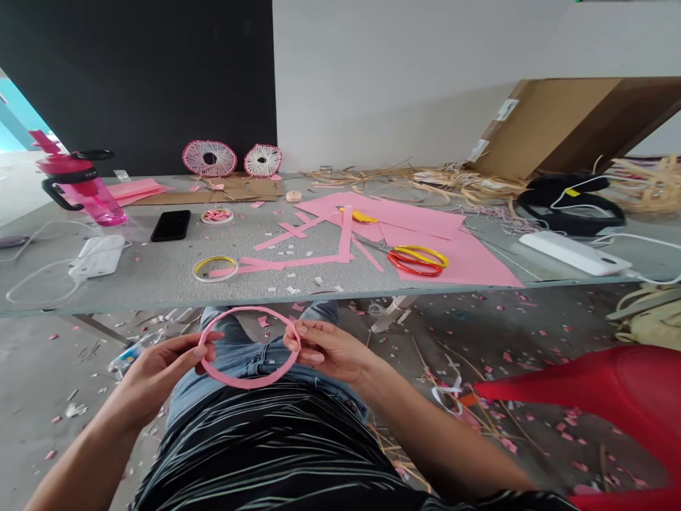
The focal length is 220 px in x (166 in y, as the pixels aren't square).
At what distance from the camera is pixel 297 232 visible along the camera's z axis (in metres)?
0.553

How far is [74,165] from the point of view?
35.3 cm

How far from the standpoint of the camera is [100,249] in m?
0.363

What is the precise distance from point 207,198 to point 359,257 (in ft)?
1.830

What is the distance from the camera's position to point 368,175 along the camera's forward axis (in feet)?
3.165

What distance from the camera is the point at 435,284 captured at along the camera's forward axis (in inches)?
18.36

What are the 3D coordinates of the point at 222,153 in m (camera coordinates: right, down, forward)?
(-0.452, -0.526, 0.785)

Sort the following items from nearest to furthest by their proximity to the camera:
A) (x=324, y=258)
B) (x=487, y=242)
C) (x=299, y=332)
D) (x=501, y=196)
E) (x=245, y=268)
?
(x=299, y=332)
(x=245, y=268)
(x=324, y=258)
(x=487, y=242)
(x=501, y=196)

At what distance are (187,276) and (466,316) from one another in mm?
1592

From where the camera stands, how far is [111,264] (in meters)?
0.352

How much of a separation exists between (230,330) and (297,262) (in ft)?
1.247

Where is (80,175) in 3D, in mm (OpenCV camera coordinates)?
(-558, -233, 370)

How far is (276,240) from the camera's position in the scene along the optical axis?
0.512m

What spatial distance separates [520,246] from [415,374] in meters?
0.882

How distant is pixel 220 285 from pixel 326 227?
0.326m

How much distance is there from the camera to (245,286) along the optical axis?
381mm

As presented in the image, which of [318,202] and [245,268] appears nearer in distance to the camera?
[245,268]

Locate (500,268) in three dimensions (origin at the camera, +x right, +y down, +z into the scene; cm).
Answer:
(31.3, 3.4, 54.9)

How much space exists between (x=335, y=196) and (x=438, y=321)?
3.816ft

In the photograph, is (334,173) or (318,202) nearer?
(318,202)

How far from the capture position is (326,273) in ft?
1.452

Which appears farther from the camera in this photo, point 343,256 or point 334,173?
point 334,173

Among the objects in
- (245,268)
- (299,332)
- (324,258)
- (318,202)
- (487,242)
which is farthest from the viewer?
(318,202)
